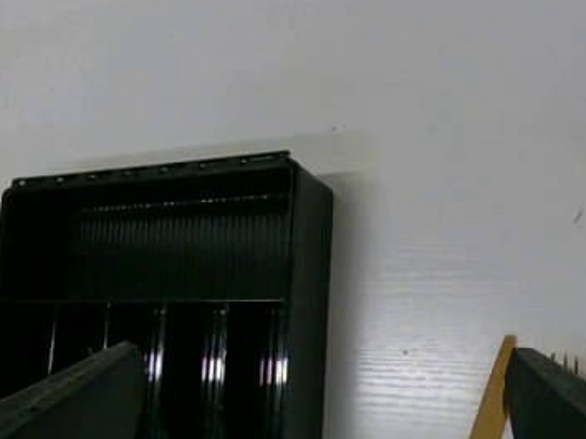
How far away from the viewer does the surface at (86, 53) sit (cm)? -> 51.8
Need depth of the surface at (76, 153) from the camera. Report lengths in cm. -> 49.8
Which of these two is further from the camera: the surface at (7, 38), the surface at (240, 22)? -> surface at (7, 38)
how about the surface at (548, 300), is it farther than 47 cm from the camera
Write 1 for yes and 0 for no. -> 0
